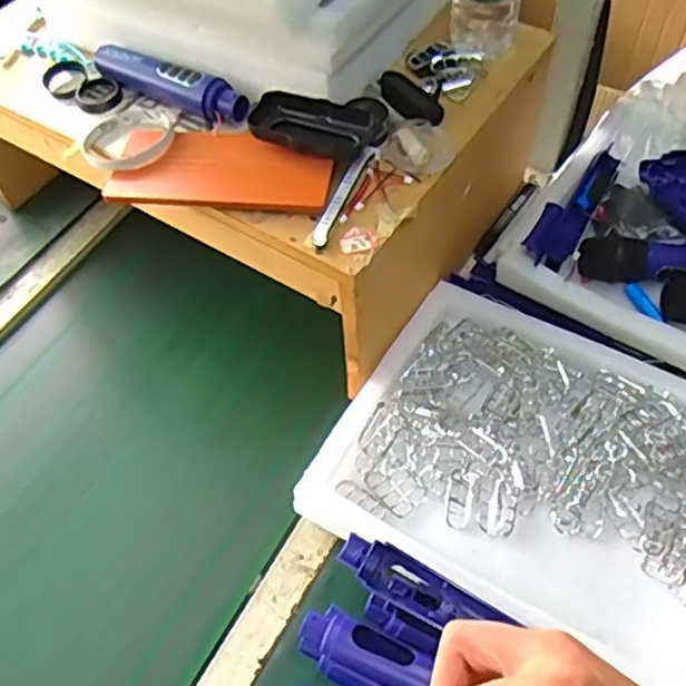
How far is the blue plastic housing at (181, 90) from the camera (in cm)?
67.6
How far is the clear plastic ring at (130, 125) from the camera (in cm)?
65.3
